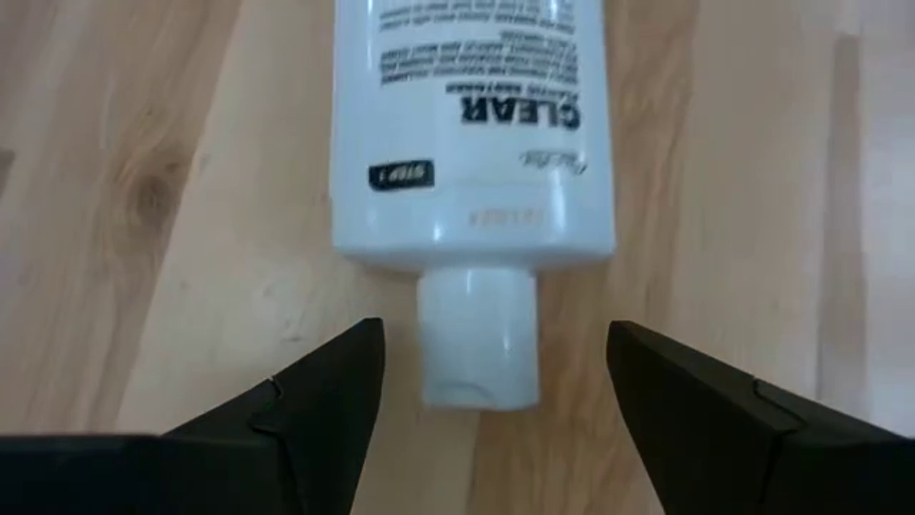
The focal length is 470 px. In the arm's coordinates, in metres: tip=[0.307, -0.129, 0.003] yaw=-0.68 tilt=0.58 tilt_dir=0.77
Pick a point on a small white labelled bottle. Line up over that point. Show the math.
Small white labelled bottle: pixel (472, 176)
Going straight down, the gripper lands at: (503, 342)
Gap right in the picture ≈ -0.010 m
Gap up in the picture ≈ 0.031 m
Picture right, in the arm's axes = (cos(yaw), sin(yaw)) = (cos(-0.68), sin(-0.68)) = (0.778, -0.629)
Picture up, in the arm's axes = (-sin(yaw), cos(yaw)) = (0.629, 0.778)
Move = gap right × picture right + gap up × picture up = -0.010 × (0.778, -0.629) + 0.031 × (0.629, 0.778) = (0.012, 0.030) m
Target = tip + move = (0.307, -0.129) + (0.012, 0.030) = (0.319, -0.099) m
Distance to move = √(0.012² + 0.030²) = 0.032 m
Lined up before the move (within 0.02 m)? 0.032 ≥ 0.02, so no
